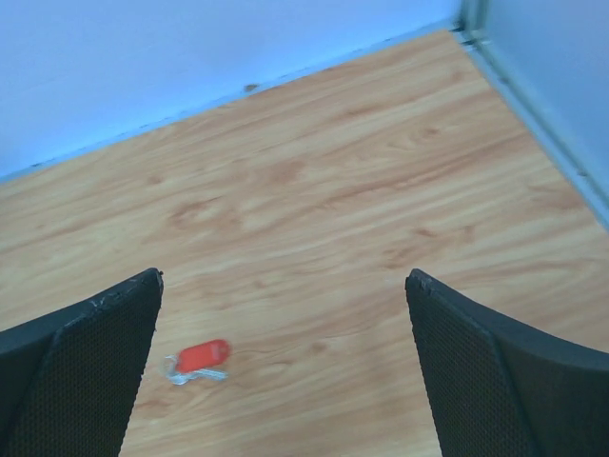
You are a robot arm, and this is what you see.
Prompt: Check whether the distance from the camera to the point at (234, 175) exceeds 100 centimetres. (yes/no)
Response: No

Prompt: Which is farther from the spot the photo was taken from, the point at (9, 104) or the point at (400, 393)?
Response: The point at (9, 104)

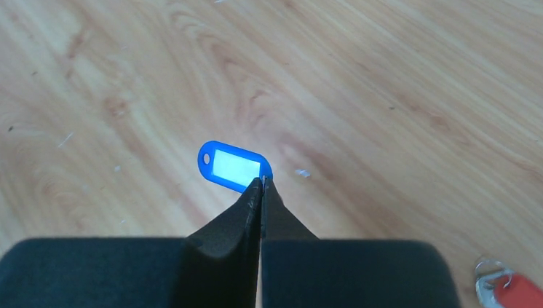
Prompt: Check whether the distance from the camera to the point at (167, 116) exceeds 40 centimetres. (yes/no)
Response: No

Prompt: Which is farther from the spot the photo was taken from, the point at (241, 28) or the point at (495, 203)?
Response: The point at (241, 28)

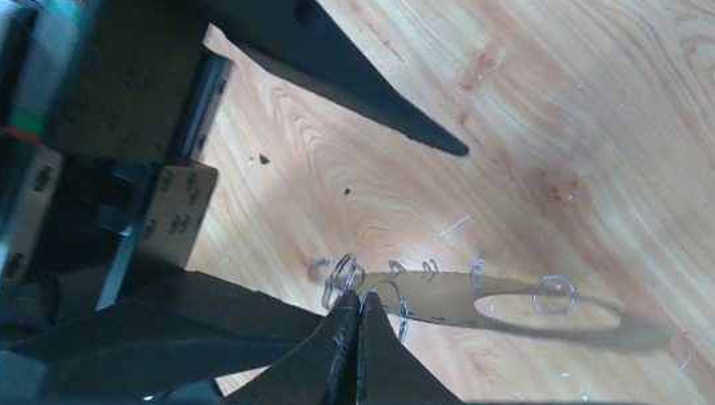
Prompt: Check whether the distance from the camera to the point at (393, 255) exceeds 10 centimetres. (yes/no)
Response: Yes

Prompt: Which is farther from the spot the photo was taken from, the point at (709, 175) or the point at (250, 384)?
Response: The point at (709, 175)

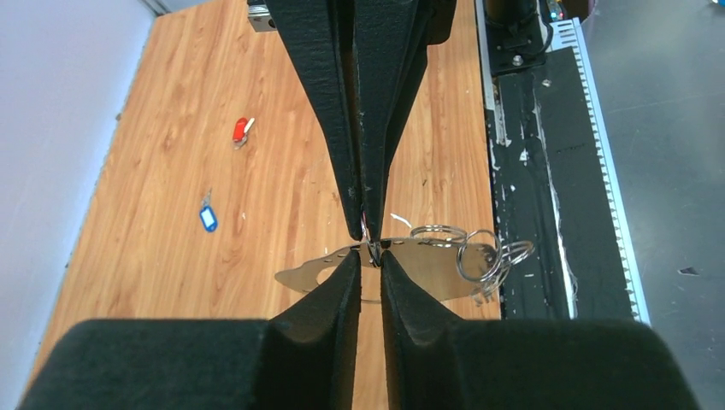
Prompt: Check whether the distance from the camera to the point at (127, 266) exceeds 41 centimetres. (yes/no)
Response: Yes

Prompt: Which is farther from the spot the photo was taken from, the point at (498, 38) or the point at (111, 96)?
Response: The point at (111, 96)

